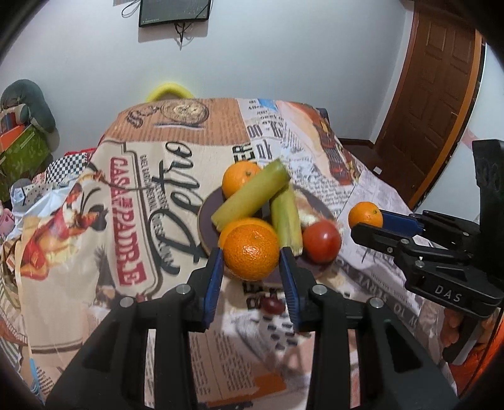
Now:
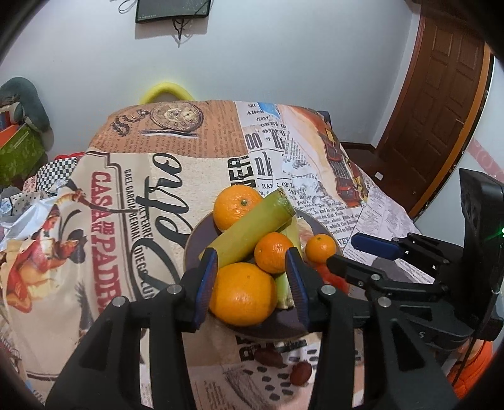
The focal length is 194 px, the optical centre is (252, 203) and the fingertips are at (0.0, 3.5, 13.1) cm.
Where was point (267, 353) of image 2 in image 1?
[271, 302]
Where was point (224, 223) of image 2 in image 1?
[231, 190]
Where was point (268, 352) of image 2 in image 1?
[273, 301]
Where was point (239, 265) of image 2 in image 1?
[246, 219]
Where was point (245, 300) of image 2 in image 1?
[251, 256]
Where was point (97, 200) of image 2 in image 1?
[116, 180]
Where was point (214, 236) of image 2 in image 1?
[222, 202]
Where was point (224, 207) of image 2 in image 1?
[231, 178]
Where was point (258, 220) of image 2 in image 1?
[261, 182]
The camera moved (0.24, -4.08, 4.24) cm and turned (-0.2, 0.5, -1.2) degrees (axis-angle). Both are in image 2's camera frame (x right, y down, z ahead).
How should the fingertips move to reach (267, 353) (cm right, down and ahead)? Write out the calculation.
Same point in image 1: (271, 302)
Lens distortion: too large to triangulate
Depth by eye ≈ 14.3 cm
Right of the camera ≈ 1.4 cm
Down from the camera ≈ 14.2 cm
From the fingertips = (right, down, depth) - fingertips = (1.4, 14.2, 14.3) - (0.0, 3.5, 13.1) = (1.4, 10.7, 1.2) cm
If I closed now, would that point be between the fingertips? no
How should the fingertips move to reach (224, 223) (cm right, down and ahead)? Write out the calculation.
Same point in image 1: (231, 190)
Lens distortion: small
With the camera's turn undone = (231, 190) rotated by (0.2, -0.5, 1.2) degrees = (230, 189)
Shift in y = 189 - 223 = -34 px
Pixels from centre = 189 - 203 = -14 px
Depth = (focal length × move down - pixels from centre × move ahead) / shift = (194 × (-4.08) - (-14) × 4.24) / (-34) = (-791.52 - (-59.36)) / (-34) = -732.16 / (-34) = 21.5 cm
Right of the camera = (x - centre x) × depth / focal length = (224 - 252) × 21.5 / 194 = -3.1 cm
Down from the camera = (y - centre y) × depth / focal length = (223 - 203) × 21.5 / 194 = 2.2 cm
From the fingertips = (right, down, depth) - fingertips = (-3.1, 2.2, 21.5) - (0.0, 3.5, 13.1) = (-3.1, -1.3, 8.4) cm
If I closed now, would that point be between the fingertips? no
